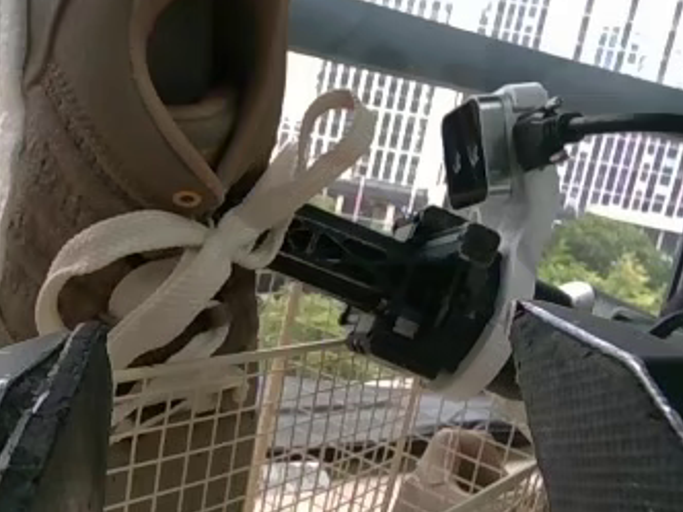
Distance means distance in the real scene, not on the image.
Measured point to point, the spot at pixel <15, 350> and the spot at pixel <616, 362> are 6.0 cm apart.
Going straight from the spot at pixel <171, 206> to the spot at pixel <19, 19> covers 6.0 cm.
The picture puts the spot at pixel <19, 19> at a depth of 19.6 cm.
